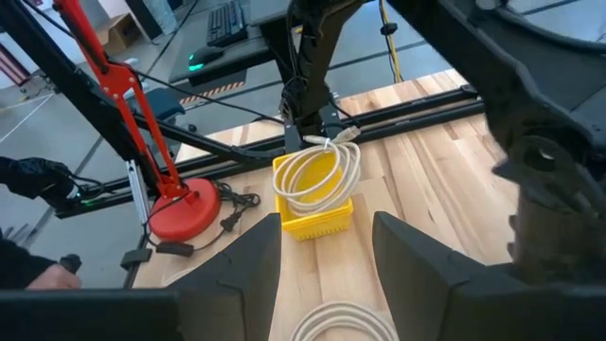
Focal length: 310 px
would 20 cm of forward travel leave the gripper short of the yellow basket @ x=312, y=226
yes
